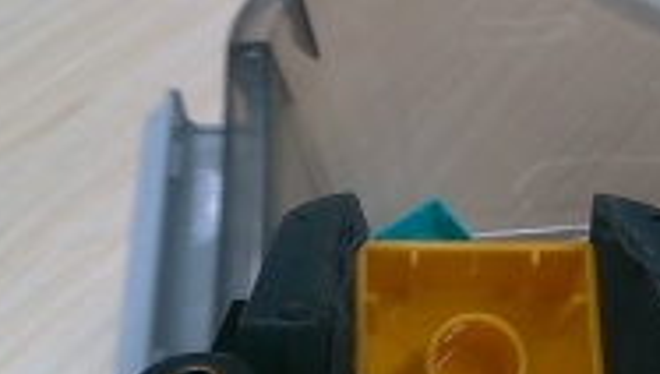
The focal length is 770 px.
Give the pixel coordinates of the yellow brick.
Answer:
(474,365)

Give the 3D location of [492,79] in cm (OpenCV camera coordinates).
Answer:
(5.1, -3.3, 23.5)

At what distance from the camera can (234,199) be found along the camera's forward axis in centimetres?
16.5

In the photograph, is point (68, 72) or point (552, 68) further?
point (68, 72)

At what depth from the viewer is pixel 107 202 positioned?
1.074 ft

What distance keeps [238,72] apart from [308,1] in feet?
0.100

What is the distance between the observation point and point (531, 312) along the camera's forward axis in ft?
0.308

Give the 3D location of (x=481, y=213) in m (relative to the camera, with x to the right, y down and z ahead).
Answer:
(0.060, 0.010, 0.297)

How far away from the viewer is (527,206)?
0.298m

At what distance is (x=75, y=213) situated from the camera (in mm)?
326

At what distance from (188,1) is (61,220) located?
129 mm

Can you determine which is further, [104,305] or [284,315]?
[104,305]

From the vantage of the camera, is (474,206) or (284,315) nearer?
(284,315)

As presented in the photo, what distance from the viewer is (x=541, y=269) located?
3.60 inches

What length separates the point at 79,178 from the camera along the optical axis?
0.336 meters

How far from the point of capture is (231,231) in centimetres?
16.1

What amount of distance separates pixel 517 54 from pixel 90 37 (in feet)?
0.766

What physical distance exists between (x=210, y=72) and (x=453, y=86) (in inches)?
6.15
